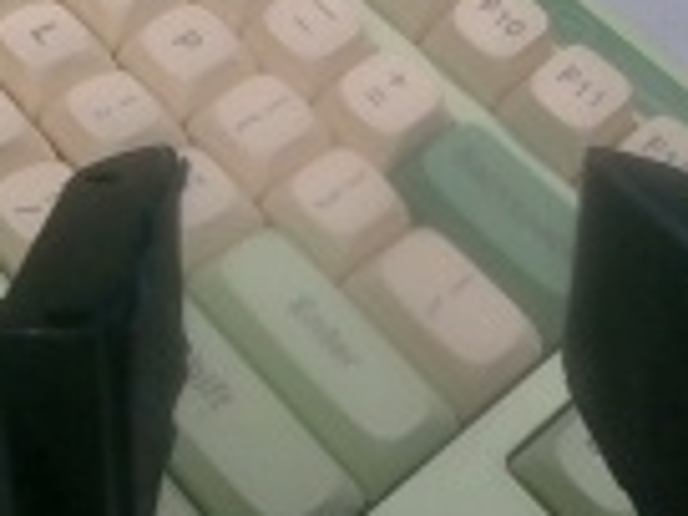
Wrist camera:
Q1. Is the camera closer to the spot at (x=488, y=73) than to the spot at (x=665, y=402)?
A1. No

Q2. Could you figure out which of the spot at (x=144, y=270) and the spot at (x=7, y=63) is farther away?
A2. The spot at (x=7, y=63)

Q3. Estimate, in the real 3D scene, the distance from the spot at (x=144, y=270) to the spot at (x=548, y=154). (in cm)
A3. About 11.5 cm

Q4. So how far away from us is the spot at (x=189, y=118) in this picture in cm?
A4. About 17.7 cm

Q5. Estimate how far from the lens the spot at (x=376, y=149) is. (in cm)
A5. About 17.7 cm

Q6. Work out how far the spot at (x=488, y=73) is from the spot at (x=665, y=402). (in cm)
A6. About 11.0 cm

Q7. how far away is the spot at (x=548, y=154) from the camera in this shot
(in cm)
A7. About 18.4 cm

